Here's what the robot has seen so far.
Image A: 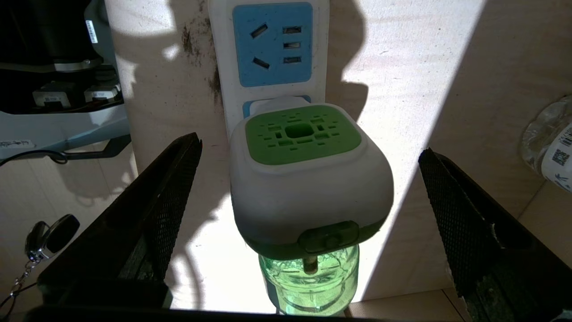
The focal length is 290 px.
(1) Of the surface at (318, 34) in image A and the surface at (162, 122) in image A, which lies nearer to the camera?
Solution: The surface at (318, 34) in image A
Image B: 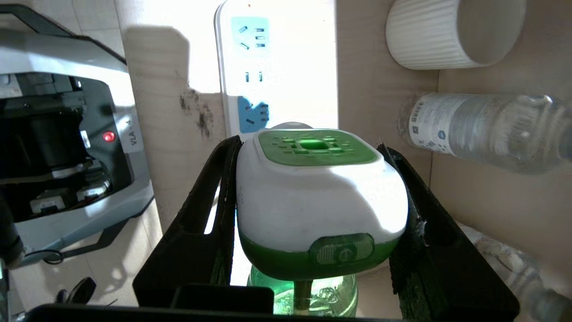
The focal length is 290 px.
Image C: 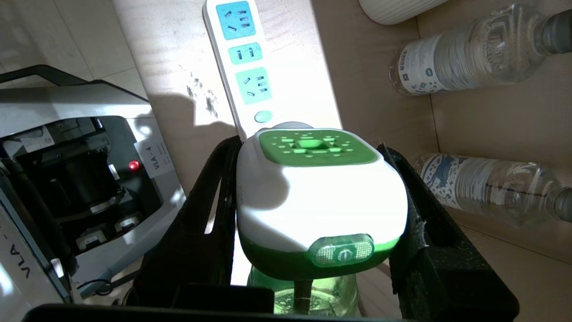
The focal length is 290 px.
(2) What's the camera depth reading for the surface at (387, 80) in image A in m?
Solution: 0.178 metres
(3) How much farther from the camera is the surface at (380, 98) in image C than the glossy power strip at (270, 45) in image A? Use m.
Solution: 0.258 metres
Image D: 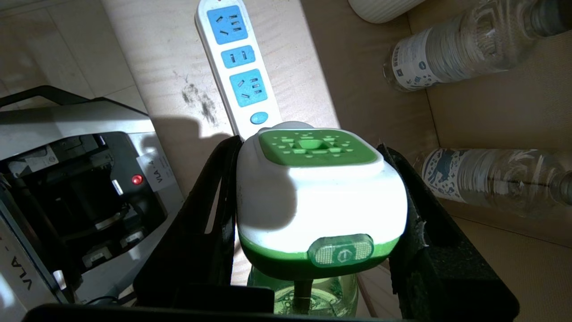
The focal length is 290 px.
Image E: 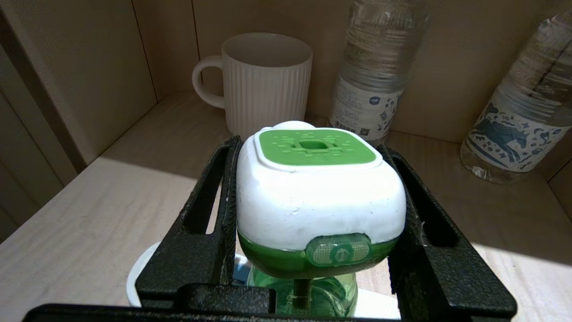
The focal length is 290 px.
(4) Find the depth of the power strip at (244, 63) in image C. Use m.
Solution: 0.295 metres
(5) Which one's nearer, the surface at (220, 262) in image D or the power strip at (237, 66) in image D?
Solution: The surface at (220, 262) in image D
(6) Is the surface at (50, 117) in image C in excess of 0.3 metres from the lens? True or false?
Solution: True
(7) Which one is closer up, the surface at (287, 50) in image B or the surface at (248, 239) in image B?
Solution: The surface at (248, 239) in image B
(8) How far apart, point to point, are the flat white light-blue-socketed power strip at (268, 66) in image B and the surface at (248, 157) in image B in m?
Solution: 0.191 metres
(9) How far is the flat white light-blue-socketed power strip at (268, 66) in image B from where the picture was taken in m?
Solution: 0.262 metres
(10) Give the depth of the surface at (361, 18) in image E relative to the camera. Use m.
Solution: 0.246 metres
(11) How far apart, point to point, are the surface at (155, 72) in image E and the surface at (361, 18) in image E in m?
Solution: 0.246 metres
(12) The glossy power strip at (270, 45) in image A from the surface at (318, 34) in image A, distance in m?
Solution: 0.022 metres
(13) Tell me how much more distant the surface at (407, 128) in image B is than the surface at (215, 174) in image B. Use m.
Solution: 0.248 metres
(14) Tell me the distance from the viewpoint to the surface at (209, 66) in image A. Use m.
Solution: 0.155 metres
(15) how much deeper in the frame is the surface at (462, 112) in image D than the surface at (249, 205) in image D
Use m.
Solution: 0.297 metres
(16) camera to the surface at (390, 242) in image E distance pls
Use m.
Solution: 0.079 metres
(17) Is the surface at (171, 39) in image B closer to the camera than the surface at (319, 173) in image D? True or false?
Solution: False
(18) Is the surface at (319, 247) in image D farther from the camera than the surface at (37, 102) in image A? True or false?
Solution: False
